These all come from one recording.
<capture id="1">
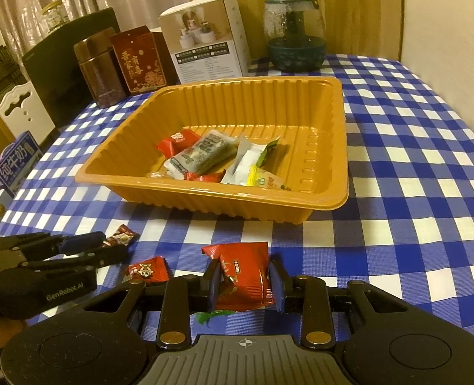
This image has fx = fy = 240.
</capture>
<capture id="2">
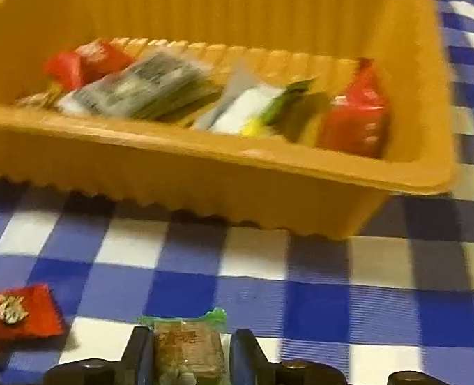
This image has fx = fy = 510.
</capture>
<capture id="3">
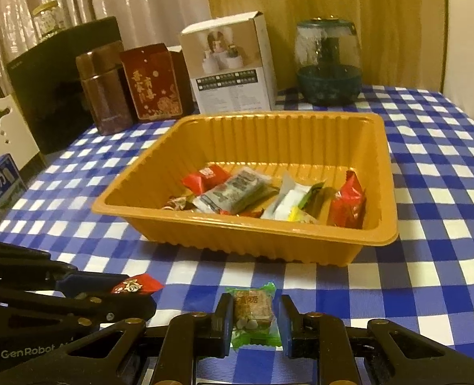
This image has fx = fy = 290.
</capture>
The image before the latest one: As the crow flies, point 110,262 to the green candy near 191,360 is 10.6 cm.
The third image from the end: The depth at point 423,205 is 19.9 cm.
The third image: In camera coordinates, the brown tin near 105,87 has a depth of 54.8 cm.
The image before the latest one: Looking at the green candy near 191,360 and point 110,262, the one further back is point 110,262.
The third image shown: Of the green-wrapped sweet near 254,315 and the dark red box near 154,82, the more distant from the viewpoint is the dark red box.
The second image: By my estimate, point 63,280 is 21.2 cm from the camera.
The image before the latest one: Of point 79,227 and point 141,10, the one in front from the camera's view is point 79,227.
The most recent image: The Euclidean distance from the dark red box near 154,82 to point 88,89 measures 14.8 cm.
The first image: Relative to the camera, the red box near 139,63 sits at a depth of 47.3 cm.
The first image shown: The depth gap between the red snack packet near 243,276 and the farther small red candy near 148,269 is 7.6 cm.
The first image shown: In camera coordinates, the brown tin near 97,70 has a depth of 46.5 cm.
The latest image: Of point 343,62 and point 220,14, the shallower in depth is point 343,62.
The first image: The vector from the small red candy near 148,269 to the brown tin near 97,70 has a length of 51.2 cm.
